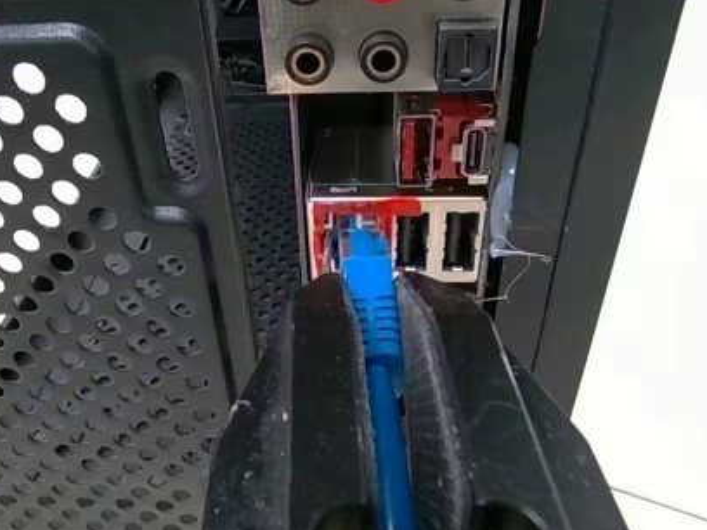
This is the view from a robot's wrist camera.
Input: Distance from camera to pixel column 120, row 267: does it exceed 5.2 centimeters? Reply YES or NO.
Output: YES
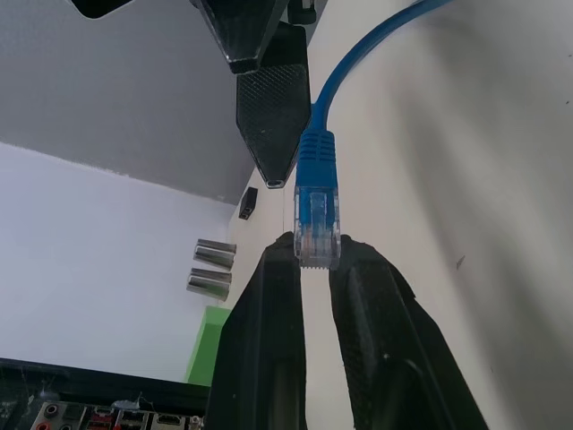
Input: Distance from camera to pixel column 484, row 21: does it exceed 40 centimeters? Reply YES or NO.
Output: NO
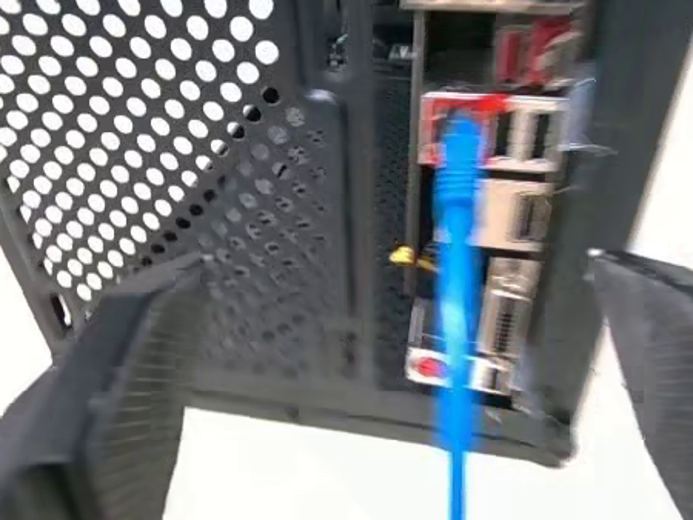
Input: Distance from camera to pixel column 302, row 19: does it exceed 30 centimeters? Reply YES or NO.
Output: NO
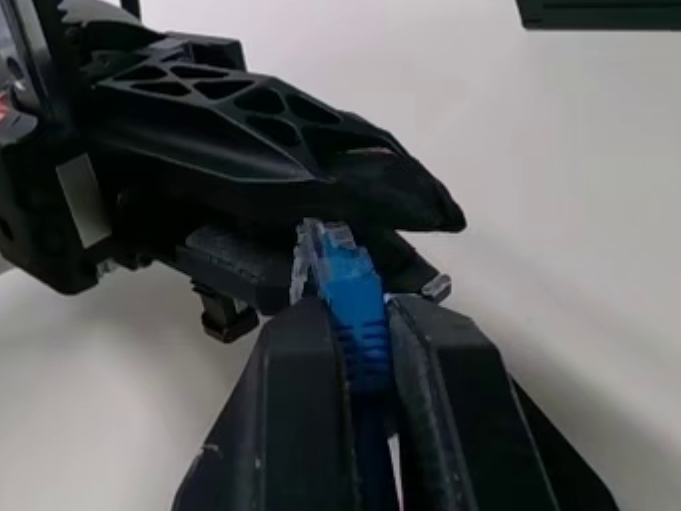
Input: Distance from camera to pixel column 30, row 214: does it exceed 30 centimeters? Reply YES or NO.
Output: NO
